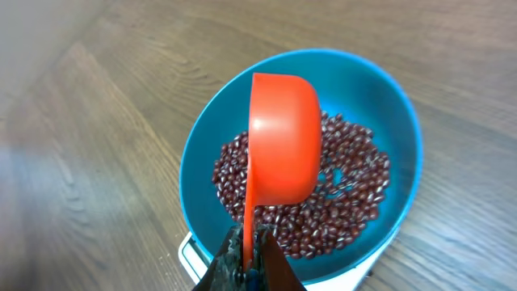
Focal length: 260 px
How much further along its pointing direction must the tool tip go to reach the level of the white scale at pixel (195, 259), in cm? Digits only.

12.1

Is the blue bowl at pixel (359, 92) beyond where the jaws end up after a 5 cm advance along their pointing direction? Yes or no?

yes

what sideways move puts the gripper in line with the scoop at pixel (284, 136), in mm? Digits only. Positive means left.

-11

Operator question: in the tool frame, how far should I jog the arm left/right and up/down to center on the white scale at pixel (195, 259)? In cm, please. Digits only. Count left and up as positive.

+6.3, -14.7

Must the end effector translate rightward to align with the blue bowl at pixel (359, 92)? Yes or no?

yes

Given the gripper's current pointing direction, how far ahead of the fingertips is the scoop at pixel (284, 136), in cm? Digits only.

2.1

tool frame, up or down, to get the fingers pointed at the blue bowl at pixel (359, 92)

up

